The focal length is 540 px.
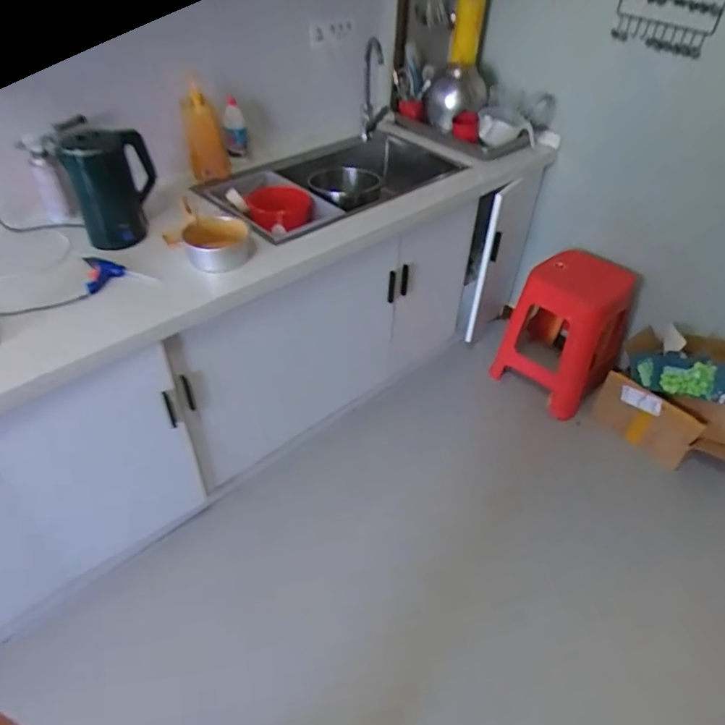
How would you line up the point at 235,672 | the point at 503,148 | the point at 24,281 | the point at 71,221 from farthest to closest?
1. the point at 503,148
2. the point at 235,672
3. the point at 71,221
4. the point at 24,281

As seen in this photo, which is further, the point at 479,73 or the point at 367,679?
the point at 479,73

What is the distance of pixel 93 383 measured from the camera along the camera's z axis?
1191 millimetres

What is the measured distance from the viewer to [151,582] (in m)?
1.568

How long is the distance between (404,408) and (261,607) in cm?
86.8

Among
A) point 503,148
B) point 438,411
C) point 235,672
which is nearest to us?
point 235,672

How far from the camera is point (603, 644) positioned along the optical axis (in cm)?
160.5

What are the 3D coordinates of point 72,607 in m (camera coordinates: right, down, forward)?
(-0.793, 0.670, 1.477)

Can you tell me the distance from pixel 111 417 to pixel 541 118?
5.856 feet

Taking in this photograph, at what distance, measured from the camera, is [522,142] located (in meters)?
1.931

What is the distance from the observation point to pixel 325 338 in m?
1.609

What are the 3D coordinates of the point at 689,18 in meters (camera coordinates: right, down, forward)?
(0.953, -1.001, 1.571)

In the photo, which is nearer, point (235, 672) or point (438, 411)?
point (235, 672)

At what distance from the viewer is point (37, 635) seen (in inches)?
56.73

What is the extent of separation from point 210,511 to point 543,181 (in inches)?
64.92

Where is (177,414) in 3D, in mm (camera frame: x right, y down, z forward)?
(-451, 126, 1316)

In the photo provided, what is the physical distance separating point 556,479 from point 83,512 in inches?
62.30

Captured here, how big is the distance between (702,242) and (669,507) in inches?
34.78

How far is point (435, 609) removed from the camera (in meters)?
1.692

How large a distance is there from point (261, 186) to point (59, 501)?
39.91 inches

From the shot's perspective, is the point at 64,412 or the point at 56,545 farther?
the point at 56,545

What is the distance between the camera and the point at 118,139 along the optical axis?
120.6 cm

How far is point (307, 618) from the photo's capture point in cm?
167.5
